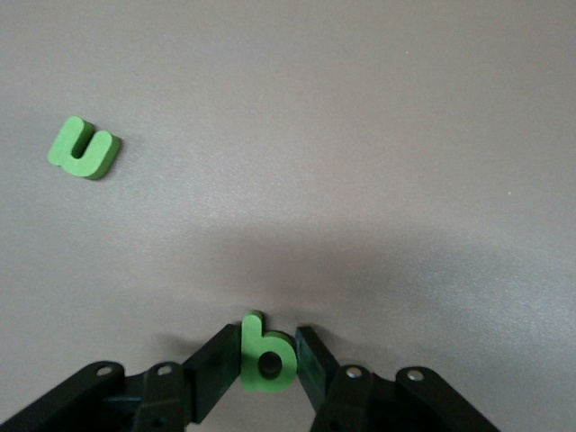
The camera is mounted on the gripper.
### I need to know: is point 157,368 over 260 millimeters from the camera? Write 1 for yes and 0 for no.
0

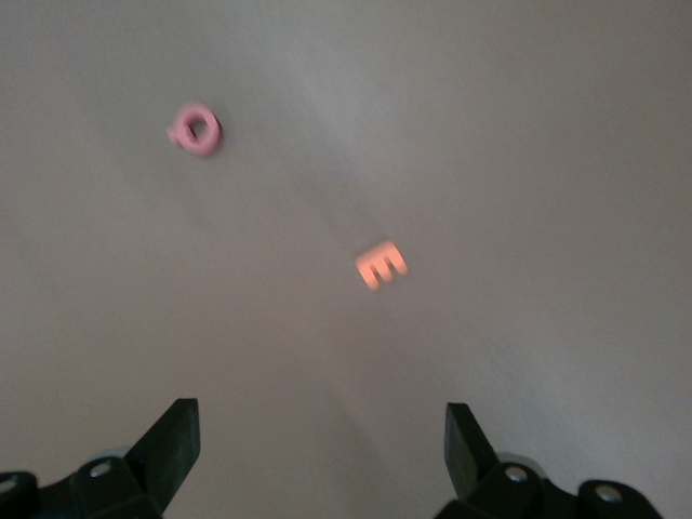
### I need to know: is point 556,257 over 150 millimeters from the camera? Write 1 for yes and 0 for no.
1

